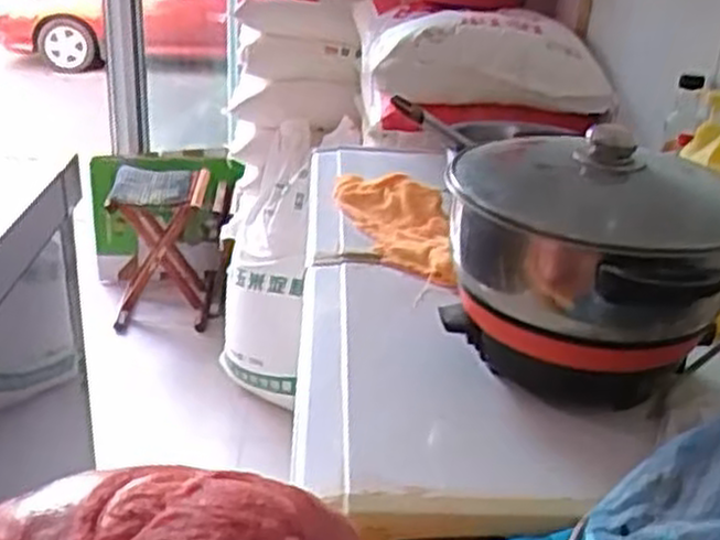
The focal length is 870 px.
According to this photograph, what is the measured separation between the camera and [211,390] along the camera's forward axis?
2633mm

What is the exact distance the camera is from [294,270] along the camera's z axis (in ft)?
7.466

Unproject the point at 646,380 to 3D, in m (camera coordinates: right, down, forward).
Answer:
(0.279, 0.108, 0.842)

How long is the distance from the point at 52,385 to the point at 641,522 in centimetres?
188.3

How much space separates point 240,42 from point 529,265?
168.8 cm

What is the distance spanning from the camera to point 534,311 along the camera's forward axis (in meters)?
0.781

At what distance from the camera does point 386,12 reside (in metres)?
2.094

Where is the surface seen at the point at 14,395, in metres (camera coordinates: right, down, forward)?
(-0.849, 0.308, 2.174)

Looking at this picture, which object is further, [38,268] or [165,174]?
[165,174]

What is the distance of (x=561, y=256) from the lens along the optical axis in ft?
2.696

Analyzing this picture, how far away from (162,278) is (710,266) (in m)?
2.397

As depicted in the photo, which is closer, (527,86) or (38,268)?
(527,86)

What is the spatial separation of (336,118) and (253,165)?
0.928ft

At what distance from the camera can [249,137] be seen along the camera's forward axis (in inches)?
99.52

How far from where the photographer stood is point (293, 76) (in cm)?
234.8

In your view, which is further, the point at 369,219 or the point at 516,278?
the point at 369,219

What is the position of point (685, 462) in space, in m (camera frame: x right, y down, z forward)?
(0.229, 0.136, 0.608)

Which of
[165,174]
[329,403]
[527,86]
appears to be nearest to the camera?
[329,403]

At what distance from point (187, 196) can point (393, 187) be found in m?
1.541

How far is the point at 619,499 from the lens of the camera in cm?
61.5

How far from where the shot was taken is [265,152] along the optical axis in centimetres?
243.4

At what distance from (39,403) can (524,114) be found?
139.1 centimetres

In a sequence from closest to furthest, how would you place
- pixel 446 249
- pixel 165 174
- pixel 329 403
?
pixel 446 249 < pixel 329 403 < pixel 165 174
